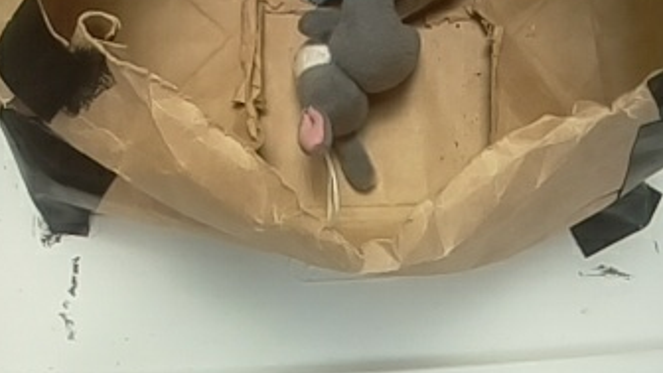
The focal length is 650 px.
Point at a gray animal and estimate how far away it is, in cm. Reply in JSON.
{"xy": [362, 52], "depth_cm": 26.3}
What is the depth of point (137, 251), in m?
0.29
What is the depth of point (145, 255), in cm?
29.2
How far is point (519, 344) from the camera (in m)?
0.29
